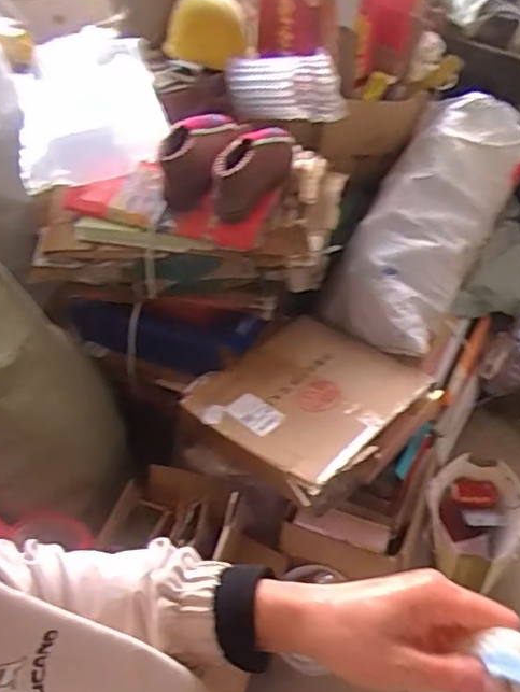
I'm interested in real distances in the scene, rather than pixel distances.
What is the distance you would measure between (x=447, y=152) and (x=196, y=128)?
0.64 meters

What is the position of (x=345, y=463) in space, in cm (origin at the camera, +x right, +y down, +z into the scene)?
(17.3, 23.8, 126.9)

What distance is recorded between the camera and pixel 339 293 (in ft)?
5.11

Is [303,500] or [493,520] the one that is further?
[493,520]

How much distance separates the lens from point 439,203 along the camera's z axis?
155.6 centimetres

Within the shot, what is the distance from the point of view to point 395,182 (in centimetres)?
164.5

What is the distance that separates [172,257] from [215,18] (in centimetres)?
62.1

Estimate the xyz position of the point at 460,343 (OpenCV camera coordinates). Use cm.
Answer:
(57.0, -0.6, 179.0)

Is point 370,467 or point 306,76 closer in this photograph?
point 370,467

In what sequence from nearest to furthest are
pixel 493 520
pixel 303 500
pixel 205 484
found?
pixel 303 500 → pixel 205 484 → pixel 493 520

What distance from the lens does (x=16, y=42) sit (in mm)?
1542

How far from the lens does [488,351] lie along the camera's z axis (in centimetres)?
179.1

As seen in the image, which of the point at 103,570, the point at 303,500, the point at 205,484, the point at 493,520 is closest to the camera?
the point at 103,570

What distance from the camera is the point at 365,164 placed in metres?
1.69

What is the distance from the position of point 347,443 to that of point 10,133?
1.00m

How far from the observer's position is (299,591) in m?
0.40

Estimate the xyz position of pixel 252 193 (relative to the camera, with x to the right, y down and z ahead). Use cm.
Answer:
(-1.5, -31.9, 136.1)

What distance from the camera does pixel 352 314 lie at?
5.096ft

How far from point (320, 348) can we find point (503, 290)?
0.57 metres

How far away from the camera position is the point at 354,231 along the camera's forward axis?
1598mm

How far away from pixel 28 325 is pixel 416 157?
1.02 meters

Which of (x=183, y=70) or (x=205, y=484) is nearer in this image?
(x=205, y=484)

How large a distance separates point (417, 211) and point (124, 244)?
2.318 ft
